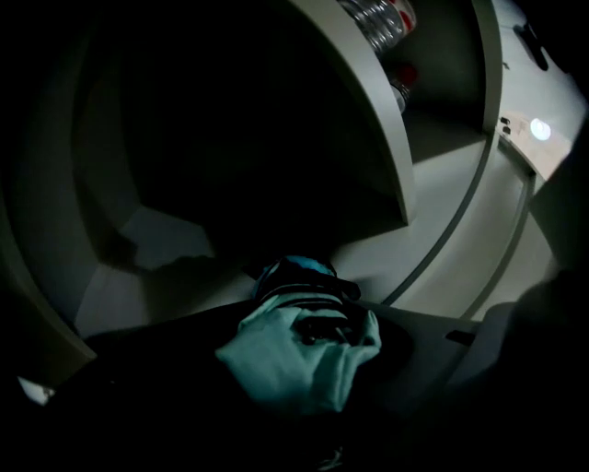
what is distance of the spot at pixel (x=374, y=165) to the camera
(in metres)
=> 0.140 meters from the camera.
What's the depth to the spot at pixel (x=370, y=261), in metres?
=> Estimated at 0.177 meters.
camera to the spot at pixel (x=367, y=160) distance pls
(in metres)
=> Depth: 0.143 meters.
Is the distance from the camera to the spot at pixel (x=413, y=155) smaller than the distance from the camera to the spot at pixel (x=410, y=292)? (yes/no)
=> No.
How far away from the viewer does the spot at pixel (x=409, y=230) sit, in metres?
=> 0.153 meters or so.
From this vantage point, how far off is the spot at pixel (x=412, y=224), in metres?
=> Looks like 0.152 meters.
